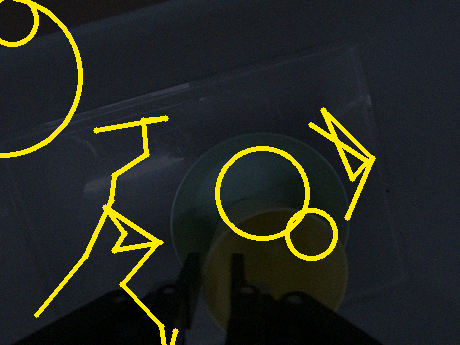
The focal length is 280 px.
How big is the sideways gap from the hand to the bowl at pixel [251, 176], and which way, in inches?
1.0 inches right
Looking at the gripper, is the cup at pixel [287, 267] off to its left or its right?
right
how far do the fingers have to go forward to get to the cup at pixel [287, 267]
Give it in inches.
1.4 inches
